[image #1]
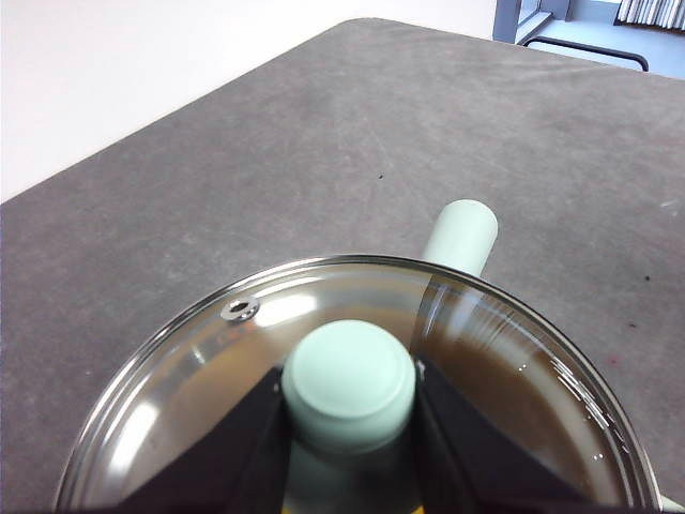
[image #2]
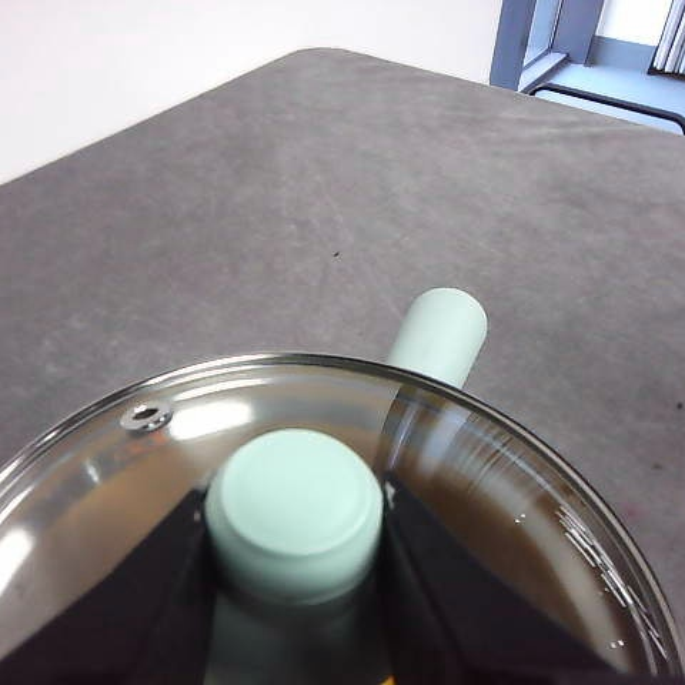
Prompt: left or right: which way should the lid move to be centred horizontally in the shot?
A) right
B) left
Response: A) right

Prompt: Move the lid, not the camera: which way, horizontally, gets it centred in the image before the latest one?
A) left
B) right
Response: A) left

